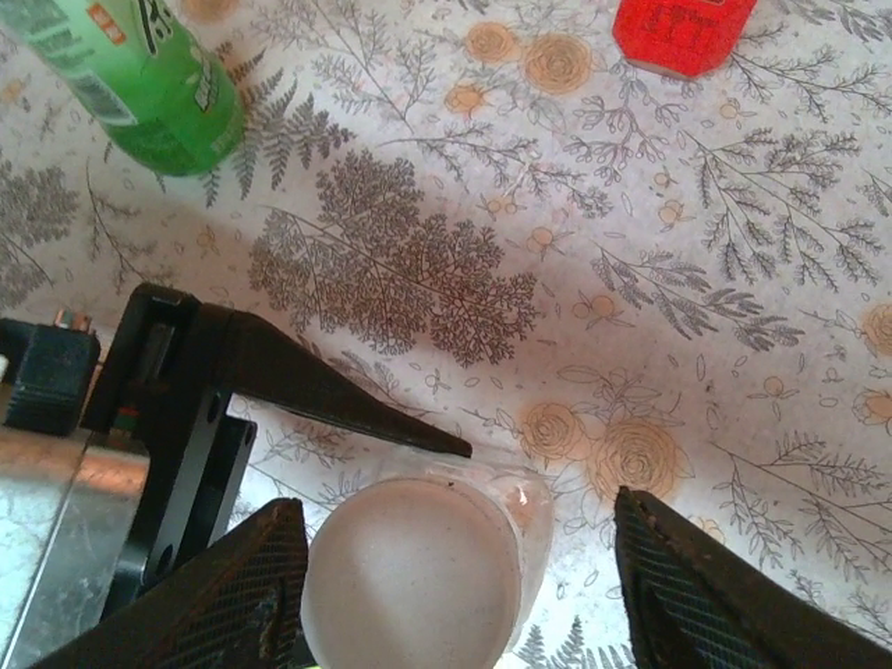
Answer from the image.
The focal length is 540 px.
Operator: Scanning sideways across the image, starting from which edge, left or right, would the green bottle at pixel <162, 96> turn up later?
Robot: right
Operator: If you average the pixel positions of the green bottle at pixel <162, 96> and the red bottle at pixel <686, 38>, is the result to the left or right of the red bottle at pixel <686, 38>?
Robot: left
